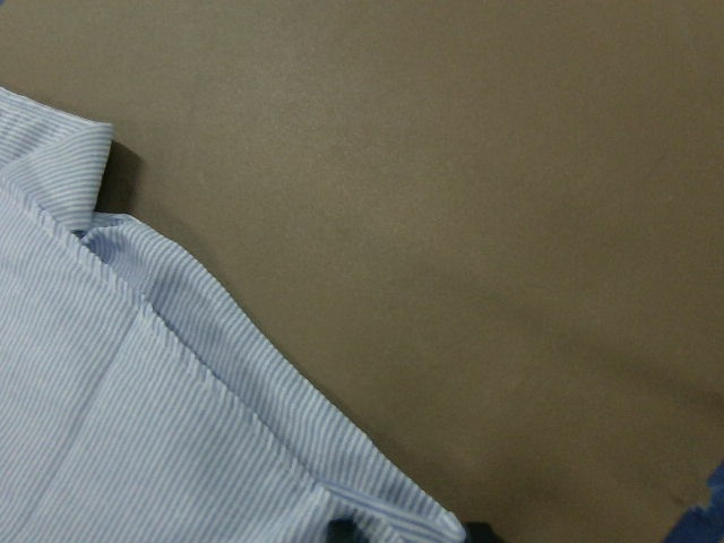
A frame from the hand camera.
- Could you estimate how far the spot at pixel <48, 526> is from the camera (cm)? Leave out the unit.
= 18.7
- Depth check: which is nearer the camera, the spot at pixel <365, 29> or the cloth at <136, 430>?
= cloth at <136, 430>
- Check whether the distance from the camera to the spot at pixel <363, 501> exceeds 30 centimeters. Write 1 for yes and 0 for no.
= 0
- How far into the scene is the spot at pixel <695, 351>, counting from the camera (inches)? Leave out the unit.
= 6.0
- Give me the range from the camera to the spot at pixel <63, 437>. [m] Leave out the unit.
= 0.192
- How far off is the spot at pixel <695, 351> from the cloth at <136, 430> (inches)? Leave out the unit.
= 7.2
